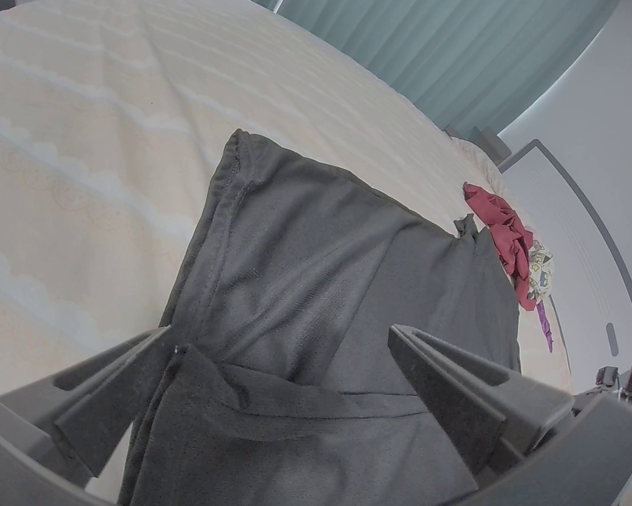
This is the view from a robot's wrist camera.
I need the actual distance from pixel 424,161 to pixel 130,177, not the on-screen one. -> 59.0 cm
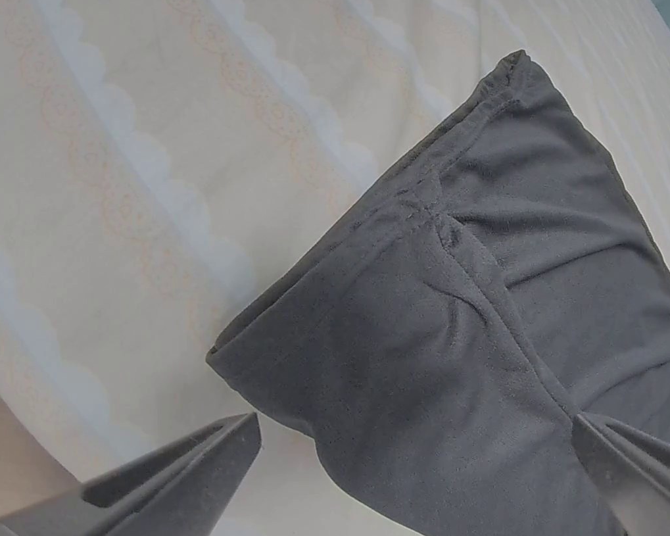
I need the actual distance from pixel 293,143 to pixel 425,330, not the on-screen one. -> 10.7 cm
